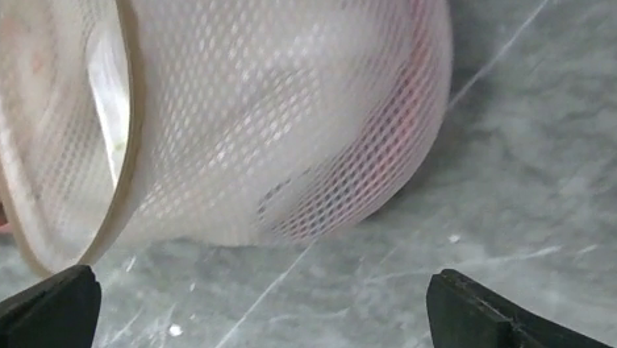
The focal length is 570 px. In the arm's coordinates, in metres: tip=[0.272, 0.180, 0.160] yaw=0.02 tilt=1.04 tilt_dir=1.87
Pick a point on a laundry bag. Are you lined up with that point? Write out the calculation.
Laundry bag: pixel (215, 40)
Where the gripper would land, going straight down: (405, 276)
Gap right in the image: about -0.031 m
Gap up in the image: about 0.080 m
Image right, in the arm's axes = (cos(yaw), sin(yaw)) = (cos(0.02), sin(0.02)) = (1.000, 0.020)
Image up, in the arm's axes = (-sin(yaw), cos(yaw)) = (-0.020, 1.000)
Move = gap right * image right + gap up * image up = -0.031 * (1.000, 0.020) + 0.080 * (-0.020, 1.000) = (-0.033, 0.079) m
New position = tip + move = (0.272, 0.180) + (-0.033, 0.079) = (0.239, 0.259) m
Distance to move = sqrt((-0.033)^2 + 0.079^2) = 0.086 m
Lined up (within 0.02 m)? 0.086 >= 0.02, so no
